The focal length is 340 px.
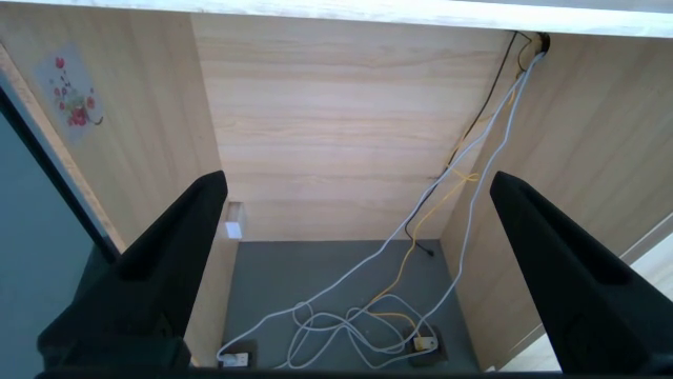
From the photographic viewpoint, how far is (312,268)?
1217 millimetres

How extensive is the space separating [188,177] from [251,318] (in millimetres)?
572

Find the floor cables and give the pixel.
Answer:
(358, 316)

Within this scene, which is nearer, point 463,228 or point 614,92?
point 614,92

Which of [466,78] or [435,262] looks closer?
[466,78]

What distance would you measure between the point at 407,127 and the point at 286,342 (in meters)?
0.726

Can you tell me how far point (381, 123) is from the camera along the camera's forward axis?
94.0cm

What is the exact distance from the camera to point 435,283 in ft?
3.997

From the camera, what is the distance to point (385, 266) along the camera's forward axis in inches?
48.86

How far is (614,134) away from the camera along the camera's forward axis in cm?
62.8

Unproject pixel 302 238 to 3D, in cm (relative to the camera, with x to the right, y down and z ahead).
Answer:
(-13.2, 14.5, 125.9)

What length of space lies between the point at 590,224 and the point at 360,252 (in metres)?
0.732

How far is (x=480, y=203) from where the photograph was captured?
3.445ft

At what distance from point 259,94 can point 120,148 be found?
0.457 meters

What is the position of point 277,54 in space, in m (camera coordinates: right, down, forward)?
(-0.139, -0.320, 0.778)

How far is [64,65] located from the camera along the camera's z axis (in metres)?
0.326

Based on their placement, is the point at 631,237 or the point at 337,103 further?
the point at 337,103

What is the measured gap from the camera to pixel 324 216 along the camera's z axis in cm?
118.4
